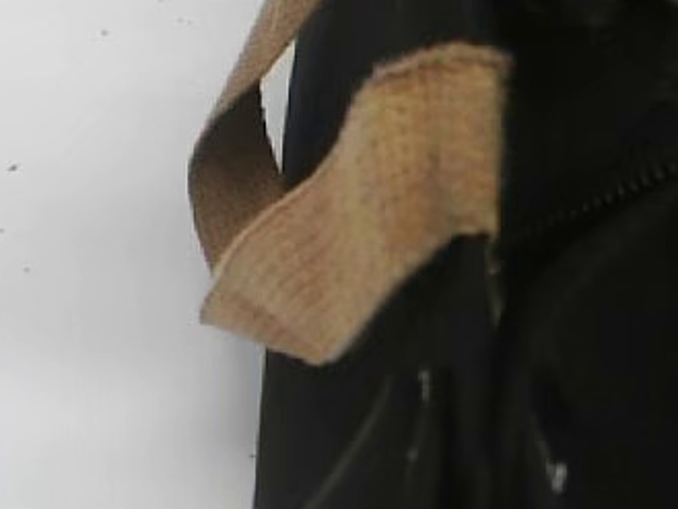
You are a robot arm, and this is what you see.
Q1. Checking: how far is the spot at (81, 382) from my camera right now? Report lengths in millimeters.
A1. 290 millimeters

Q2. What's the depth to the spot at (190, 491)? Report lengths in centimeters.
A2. 27.3 centimeters

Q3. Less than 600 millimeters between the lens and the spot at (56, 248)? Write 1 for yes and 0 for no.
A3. 1

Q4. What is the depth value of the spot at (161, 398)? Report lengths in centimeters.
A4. 28.5 centimeters

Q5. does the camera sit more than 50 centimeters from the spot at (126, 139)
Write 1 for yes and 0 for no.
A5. 0

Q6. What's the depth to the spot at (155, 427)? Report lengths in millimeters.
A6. 282 millimeters

